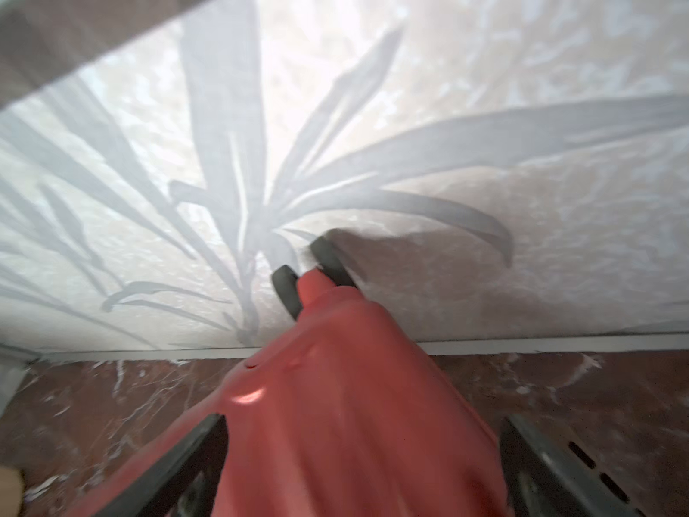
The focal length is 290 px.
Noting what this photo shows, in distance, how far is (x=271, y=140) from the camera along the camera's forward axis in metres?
0.167

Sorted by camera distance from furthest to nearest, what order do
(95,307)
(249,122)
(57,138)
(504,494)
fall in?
(95,307) > (57,138) > (249,122) > (504,494)

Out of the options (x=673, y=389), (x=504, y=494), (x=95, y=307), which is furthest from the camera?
(x=95, y=307)

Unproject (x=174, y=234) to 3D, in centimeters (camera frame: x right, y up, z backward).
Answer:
(-14.3, 1.9, -25.5)

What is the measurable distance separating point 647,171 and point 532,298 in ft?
0.462

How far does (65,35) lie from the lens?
0.445 ft

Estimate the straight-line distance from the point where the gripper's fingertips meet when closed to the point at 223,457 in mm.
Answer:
46

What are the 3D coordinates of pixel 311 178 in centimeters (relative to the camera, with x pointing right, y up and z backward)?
(-2.0, 4.7, -18.6)

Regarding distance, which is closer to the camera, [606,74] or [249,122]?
[606,74]

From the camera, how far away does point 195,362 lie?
0.485 metres

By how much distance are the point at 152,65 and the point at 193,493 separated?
0.163m

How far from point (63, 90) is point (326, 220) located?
153 millimetres

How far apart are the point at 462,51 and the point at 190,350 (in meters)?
0.543

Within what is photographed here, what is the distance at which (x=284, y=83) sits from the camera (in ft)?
0.459

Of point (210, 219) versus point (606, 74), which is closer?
point (606, 74)

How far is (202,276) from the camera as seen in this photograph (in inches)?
12.18

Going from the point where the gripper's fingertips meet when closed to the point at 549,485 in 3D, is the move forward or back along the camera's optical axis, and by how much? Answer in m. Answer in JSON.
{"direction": "back", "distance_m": 0.028}

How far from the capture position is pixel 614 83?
0.119m

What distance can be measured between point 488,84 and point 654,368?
31.2 centimetres

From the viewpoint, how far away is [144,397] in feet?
1.617

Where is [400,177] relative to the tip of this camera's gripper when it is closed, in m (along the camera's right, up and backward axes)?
(0.028, 0.097, -0.081)

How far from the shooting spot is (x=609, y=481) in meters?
0.235

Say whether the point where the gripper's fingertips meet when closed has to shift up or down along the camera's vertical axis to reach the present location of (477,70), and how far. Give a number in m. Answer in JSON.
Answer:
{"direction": "up", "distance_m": 0.127}

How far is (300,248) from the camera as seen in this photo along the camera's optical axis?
250mm

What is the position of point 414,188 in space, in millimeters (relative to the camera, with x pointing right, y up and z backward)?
(44, 41, -181)

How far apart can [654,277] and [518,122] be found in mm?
197
